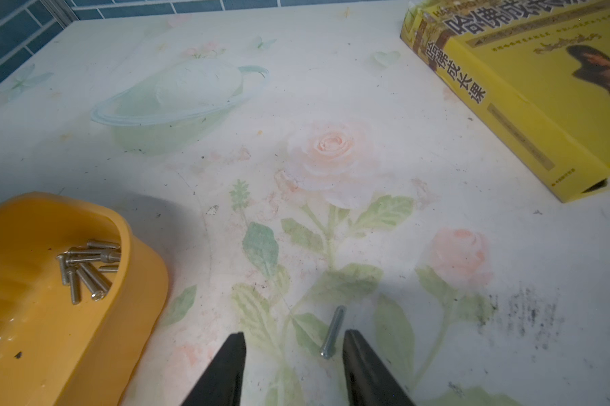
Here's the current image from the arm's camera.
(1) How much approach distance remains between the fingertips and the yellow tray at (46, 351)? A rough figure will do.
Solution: 6 cm ahead.
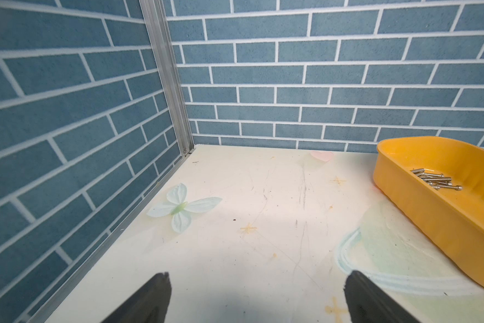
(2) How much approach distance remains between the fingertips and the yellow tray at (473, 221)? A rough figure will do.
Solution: 8 cm ahead.
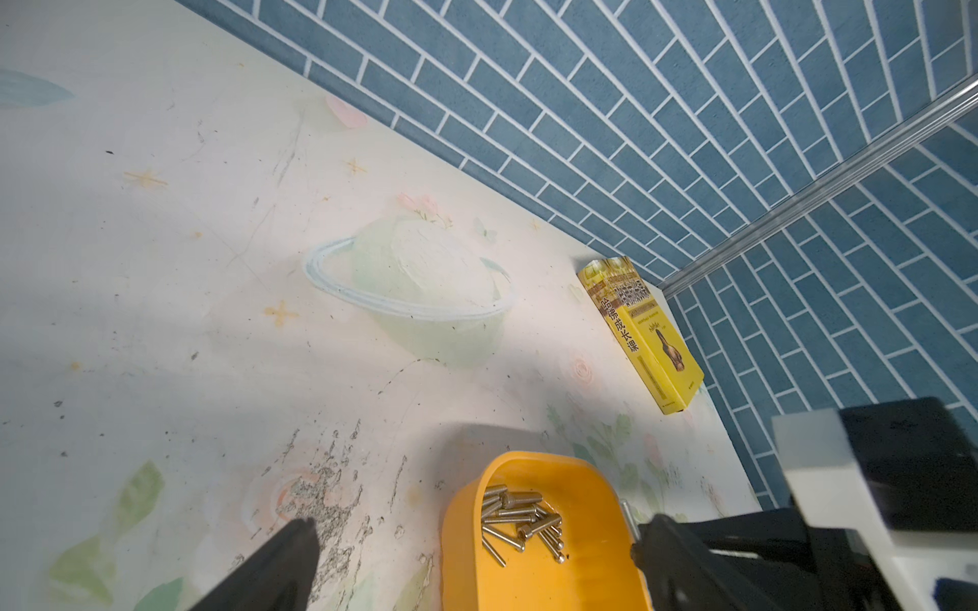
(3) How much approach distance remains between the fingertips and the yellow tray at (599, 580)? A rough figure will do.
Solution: 11 cm ahead.
